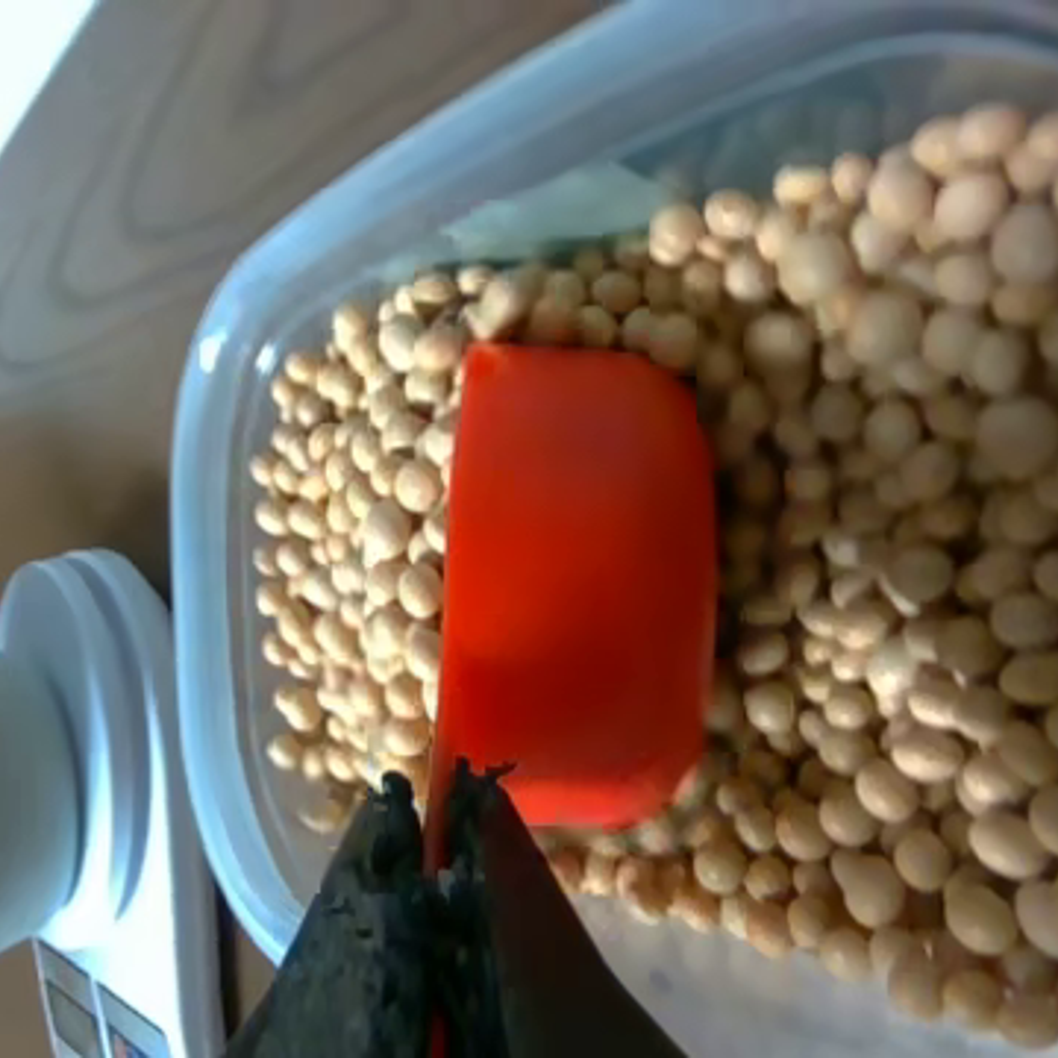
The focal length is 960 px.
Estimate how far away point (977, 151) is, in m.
0.088
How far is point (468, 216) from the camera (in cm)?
12.7
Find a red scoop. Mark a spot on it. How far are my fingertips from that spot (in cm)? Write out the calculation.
Where the fingertips would meet: at (402, 874), depth ≈ 9.5 cm
Red scoop: at (580, 489), depth ≈ 11.0 cm
Ahead = object depth − fingertip depth = 11.0 − 9.5 = 1.5 cm
Right of the fingertips ≈ 2.0 cm
Down from the fingertips ≈ -3.9 cm
Distance = √(ahead² + right² + down²) = √(1.5² + 2.0² + (-3.9)²) = 4.6 cm
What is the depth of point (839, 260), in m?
0.102
